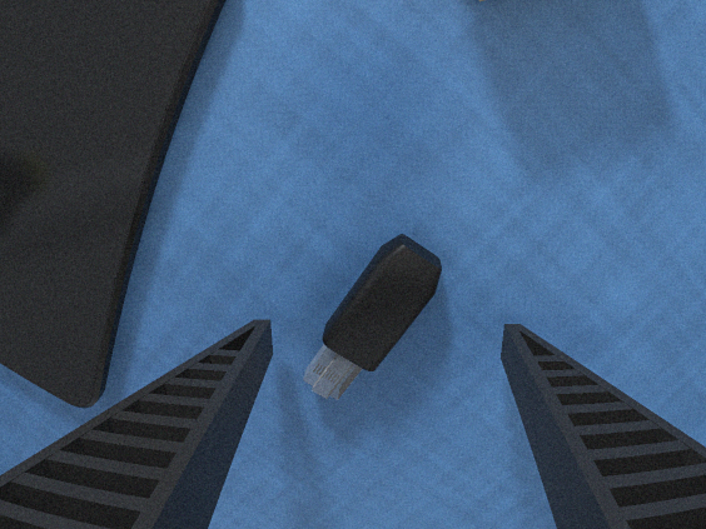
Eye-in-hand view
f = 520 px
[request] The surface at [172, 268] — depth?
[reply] About 14.8 cm from the camera.
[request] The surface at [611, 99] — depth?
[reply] About 12.3 cm from the camera.
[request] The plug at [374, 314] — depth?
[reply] About 13.3 cm from the camera.
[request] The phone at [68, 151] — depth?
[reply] About 13.0 cm from the camera.
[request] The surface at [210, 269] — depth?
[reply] About 14.7 cm from the camera.
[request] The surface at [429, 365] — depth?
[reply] About 15.3 cm from the camera.
